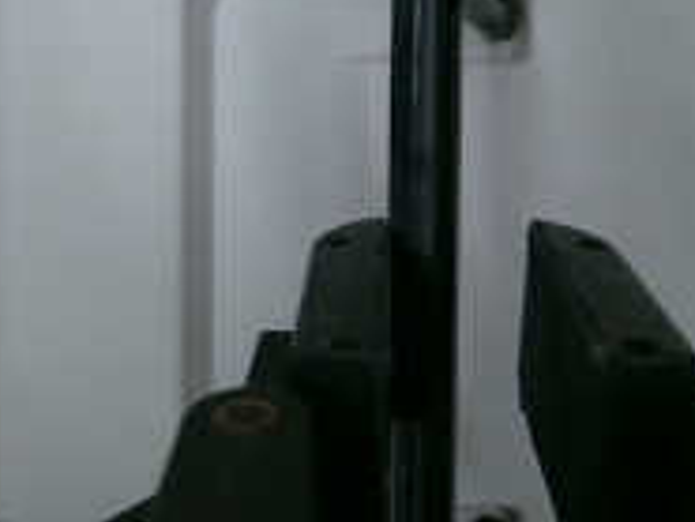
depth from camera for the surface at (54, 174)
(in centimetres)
approx. 14.2 centimetres
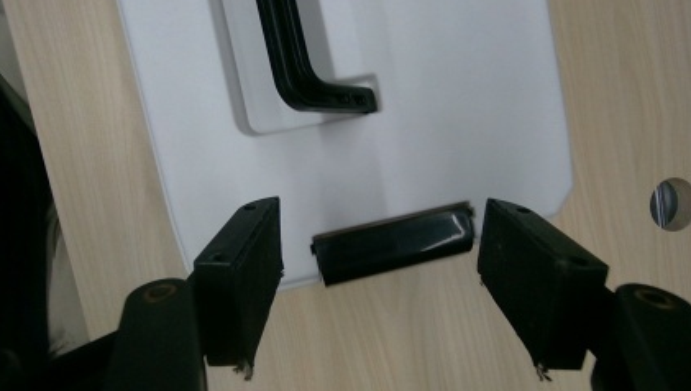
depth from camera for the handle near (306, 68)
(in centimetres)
approx. 12.3 centimetres
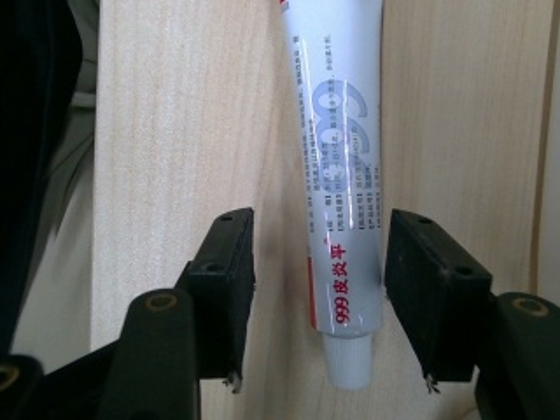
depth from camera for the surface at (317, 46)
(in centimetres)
approx. 11.1 centimetres
